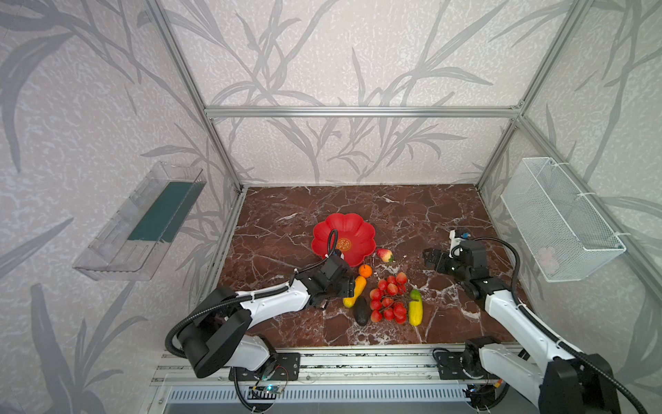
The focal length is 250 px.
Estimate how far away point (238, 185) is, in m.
1.243
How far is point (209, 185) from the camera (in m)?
1.044
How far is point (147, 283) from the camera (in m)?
0.729
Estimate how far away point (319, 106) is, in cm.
96.9
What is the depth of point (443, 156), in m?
1.168
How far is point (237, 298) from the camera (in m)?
0.474
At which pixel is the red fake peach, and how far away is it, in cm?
(386, 255), 94.9 cm
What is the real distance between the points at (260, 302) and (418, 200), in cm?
88.6
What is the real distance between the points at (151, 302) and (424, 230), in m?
0.975
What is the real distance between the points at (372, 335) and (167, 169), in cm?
82.4
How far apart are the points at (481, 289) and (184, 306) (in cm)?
93.6
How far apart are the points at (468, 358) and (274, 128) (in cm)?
102.0
